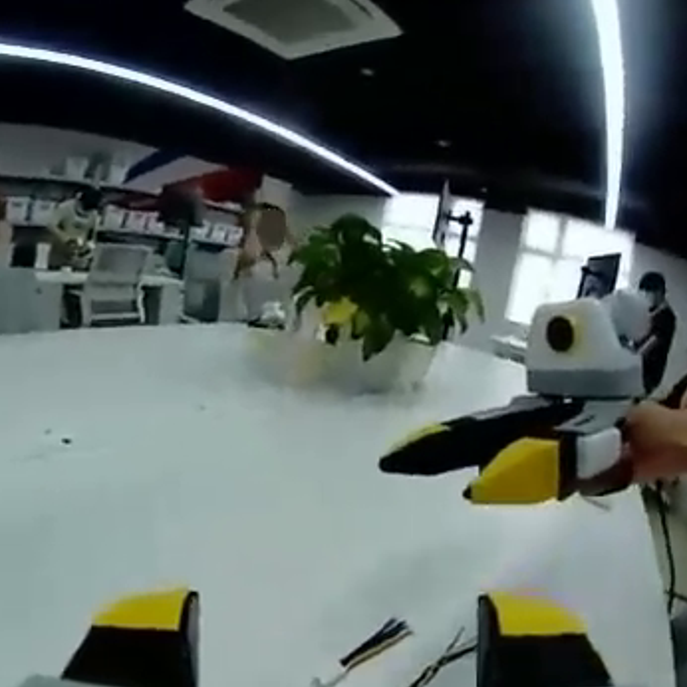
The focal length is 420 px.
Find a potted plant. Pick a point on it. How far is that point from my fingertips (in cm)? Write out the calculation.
Where the fingertips would meet: at (334, 562), depth: about 12.4 cm
Potted plant: at (386, 296), depth: about 72.6 cm
Ahead = object depth - fingertip depth = 72.6 - 12.4 = 60.2 cm
Right of the fingertips: about 8.0 cm
Down from the fingertips: about -23.5 cm
Total distance = sqrt(ahead^2 + right^2 + down^2) = sqrt(60.2^2 + 8.0^2 + (-23.5)^2) = 65.1 cm
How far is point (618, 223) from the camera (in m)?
4.358
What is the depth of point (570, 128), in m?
2.863
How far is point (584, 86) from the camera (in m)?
2.153
